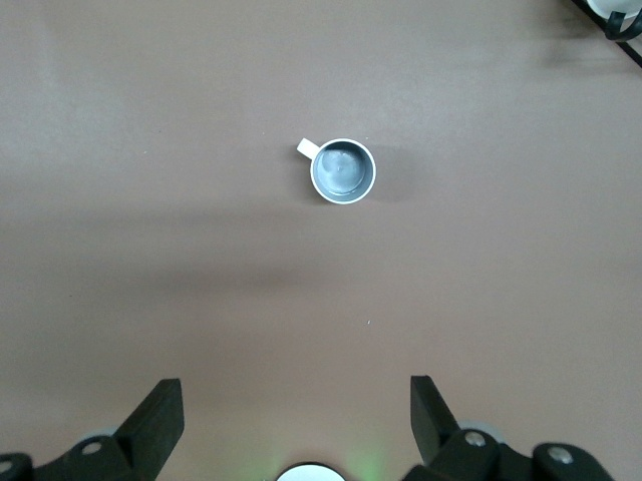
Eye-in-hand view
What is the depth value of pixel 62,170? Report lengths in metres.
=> ~0.601 m
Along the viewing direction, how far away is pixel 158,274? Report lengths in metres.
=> ~0.635 m
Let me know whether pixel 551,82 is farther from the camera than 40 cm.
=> yep
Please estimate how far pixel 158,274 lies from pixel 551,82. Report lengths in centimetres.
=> ~66.5 cm
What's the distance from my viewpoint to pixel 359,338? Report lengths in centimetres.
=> ~65.0 cm
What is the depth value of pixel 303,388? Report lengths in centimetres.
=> ~67.4 cm
